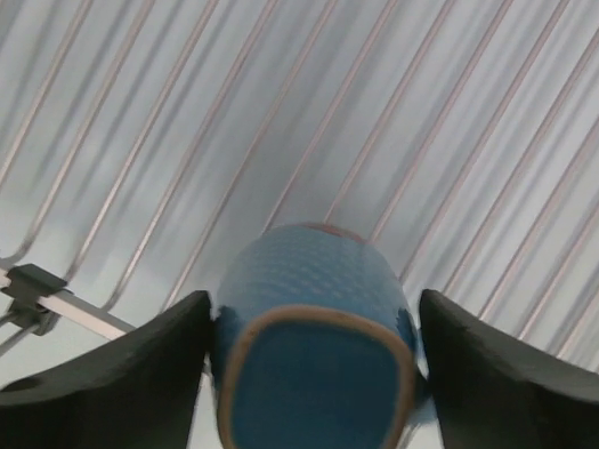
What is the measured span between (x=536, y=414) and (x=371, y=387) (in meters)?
0.053

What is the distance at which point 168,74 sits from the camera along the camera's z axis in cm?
24.2

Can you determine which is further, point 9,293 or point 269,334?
point 9,293

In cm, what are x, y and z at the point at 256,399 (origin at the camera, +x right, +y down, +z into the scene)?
(-1.1, 4.3, 10.9)

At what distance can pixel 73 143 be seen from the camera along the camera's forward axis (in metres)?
0.239

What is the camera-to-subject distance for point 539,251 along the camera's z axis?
25.4 cm

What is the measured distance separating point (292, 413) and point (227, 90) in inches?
7.10

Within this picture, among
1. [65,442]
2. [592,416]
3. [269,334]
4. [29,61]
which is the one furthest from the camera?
[29,61]

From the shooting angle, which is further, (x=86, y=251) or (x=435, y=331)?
(x=86, y=251)

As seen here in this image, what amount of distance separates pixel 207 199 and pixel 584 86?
22.1 cm

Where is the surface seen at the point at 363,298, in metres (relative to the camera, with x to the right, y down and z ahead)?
(0.017, 0.020, 0.119)

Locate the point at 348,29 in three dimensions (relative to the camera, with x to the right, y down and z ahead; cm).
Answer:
(2.6, -10.4, 24.1)

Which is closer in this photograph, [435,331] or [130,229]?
[435,331]

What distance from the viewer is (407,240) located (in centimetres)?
25.1

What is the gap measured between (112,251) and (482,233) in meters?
0.209

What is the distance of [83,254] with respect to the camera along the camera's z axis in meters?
0.250

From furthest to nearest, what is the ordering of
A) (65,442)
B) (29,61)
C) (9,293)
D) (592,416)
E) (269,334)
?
(29,61) > (9,293) > (269,334) > (65,442) > (592,416)

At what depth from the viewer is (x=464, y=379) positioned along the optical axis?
96 mm

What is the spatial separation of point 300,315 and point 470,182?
0.586ft

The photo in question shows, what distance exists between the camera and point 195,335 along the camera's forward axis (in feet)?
0.428

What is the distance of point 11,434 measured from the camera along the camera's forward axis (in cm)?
5.9

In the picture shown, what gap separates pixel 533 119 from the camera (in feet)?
0.809

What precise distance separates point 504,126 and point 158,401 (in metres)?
0.227
